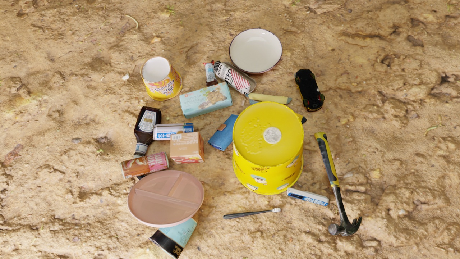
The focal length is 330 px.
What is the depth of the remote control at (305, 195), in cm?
99.9
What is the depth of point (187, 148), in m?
1.030
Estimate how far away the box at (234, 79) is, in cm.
116.5
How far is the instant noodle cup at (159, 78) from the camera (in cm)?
116.6
